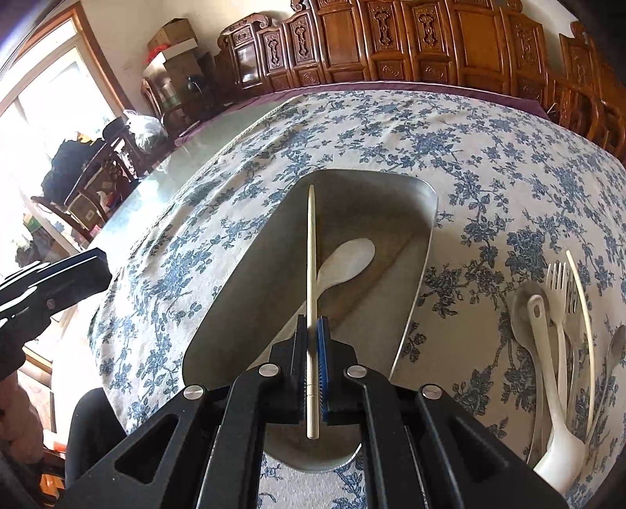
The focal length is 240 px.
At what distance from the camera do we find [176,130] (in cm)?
130.7

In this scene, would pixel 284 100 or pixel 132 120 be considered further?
pixel 132 120

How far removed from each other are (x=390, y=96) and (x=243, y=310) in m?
0.55

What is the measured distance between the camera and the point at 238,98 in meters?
1.43

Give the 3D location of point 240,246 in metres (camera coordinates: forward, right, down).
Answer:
(0.261, -0.080, -0.020)

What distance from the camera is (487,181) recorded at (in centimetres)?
21.5

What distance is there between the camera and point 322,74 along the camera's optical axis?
40.87 inches

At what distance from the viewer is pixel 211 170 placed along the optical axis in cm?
42.5

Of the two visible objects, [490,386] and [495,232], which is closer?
[490,386]

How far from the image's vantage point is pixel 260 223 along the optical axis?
10.84 inches

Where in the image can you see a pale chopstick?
(311,251)

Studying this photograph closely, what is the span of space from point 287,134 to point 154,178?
0.46 m

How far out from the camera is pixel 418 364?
0.471 feet

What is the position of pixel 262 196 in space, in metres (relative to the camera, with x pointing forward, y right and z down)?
(0.309, -0.066, -0.090)

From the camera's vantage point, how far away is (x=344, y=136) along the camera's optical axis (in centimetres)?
35.0

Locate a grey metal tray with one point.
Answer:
[425,243]

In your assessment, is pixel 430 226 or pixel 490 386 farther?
pixel 430 226

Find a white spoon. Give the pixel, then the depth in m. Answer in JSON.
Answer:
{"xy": [344, 260], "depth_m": 0.195}

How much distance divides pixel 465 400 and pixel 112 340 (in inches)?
15.90

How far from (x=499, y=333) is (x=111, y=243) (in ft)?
2.28
